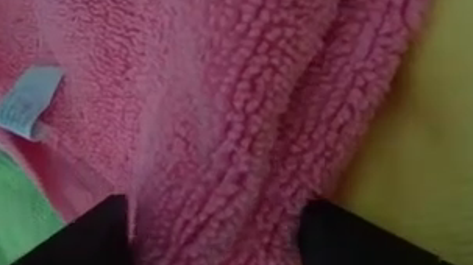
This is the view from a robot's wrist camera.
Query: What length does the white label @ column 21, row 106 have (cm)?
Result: 2.3 cm.
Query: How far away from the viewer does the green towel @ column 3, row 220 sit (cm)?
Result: 27.3 cm.
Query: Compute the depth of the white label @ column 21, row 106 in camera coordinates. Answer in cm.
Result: 16.4 cm.
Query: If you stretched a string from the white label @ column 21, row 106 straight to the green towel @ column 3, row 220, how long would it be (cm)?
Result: 13.0 cm.
